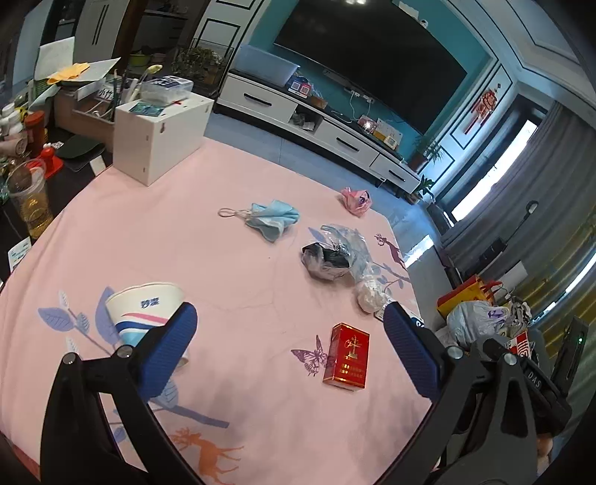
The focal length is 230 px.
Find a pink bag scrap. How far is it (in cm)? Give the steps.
Pixel: (356, 200)
Opposite edges: (354, 190), (361, 216)
Size in the image = sqrt((361 - 354)^2 + (216 - 190)^2) = 27 px
Physical size ≈ 6.9 cm
Depth = focal length * physical size / size in the image = 230 * 6.9 / 27 = 58.8 cm
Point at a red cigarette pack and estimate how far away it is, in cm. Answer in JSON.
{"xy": [348, 356], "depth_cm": 27.6}
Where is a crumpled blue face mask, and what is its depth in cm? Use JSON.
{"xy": [274, 220], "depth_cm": 36.0}
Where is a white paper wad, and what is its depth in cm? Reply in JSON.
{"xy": [369, 295], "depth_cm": 34.9}
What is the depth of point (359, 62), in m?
1.462
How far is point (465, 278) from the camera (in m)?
1.629
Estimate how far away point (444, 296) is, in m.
1.338
